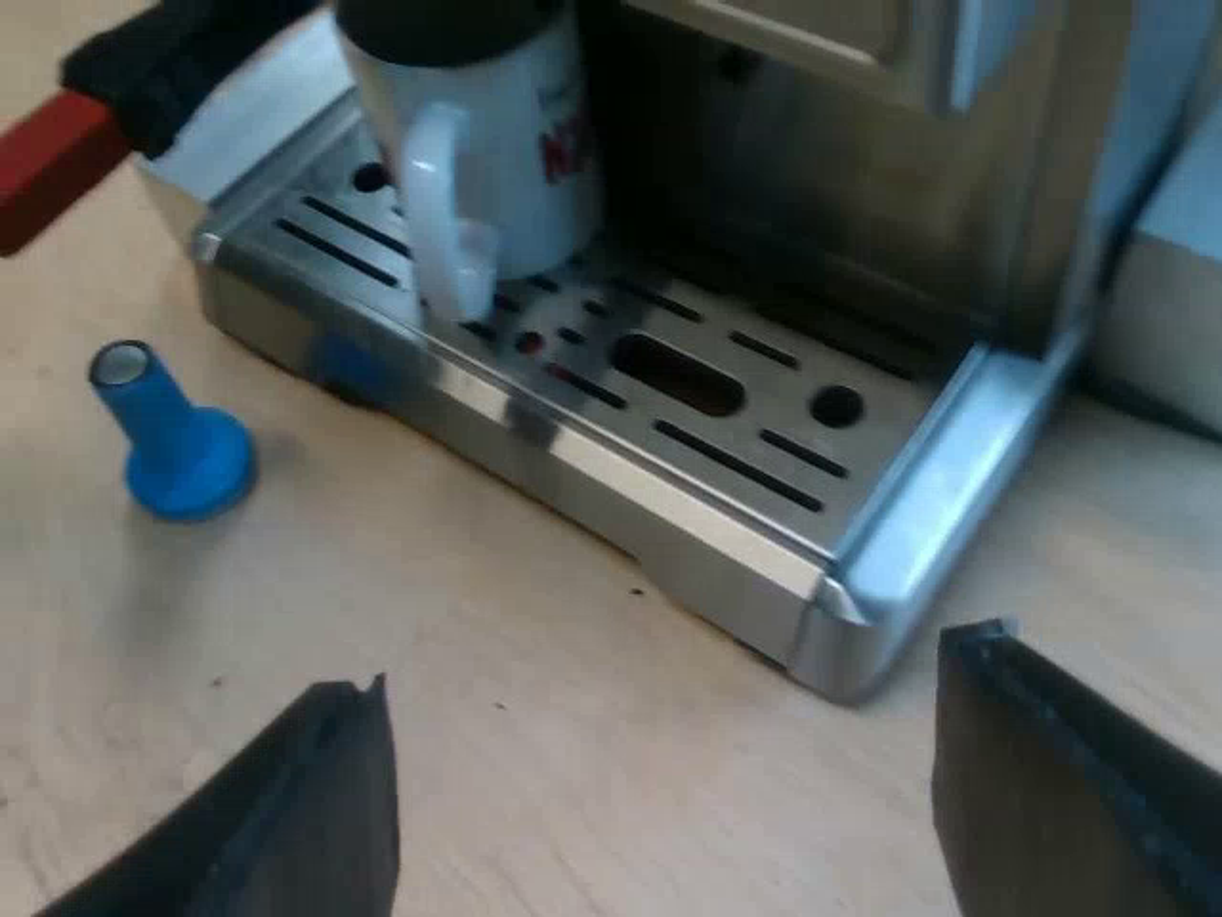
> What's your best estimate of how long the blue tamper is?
About 72 millimeters, I think.
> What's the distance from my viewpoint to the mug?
Roughly 392 millimeters.
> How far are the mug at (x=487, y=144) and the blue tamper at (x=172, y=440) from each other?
About 166 millimeters, straight-line.
